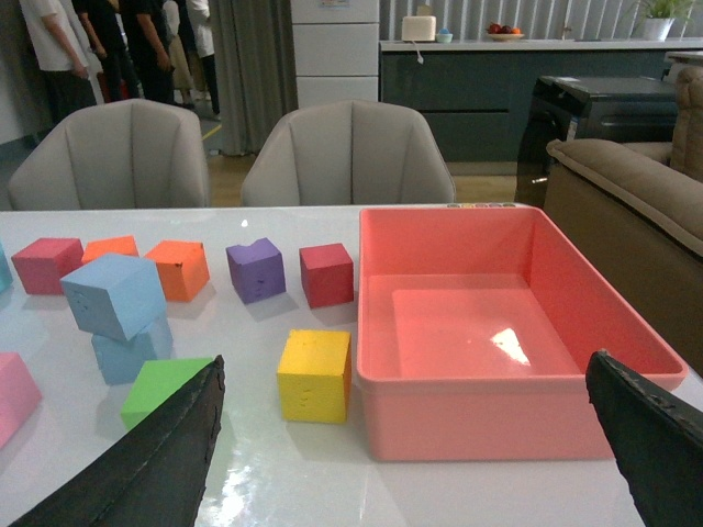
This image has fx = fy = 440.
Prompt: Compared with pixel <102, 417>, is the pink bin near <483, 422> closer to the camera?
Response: Yes

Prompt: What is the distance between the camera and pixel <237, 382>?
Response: 46.1 centimetres

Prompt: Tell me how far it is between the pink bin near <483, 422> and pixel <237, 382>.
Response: 25.4 centimetres

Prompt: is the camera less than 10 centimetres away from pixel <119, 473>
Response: Yes

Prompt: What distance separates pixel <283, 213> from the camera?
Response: 85.6 centimetres

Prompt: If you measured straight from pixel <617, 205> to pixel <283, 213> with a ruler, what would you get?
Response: 108.2 centimetres

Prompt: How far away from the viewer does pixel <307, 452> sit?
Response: 38.7 centimetres

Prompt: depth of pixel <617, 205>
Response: 134.9 centimetres

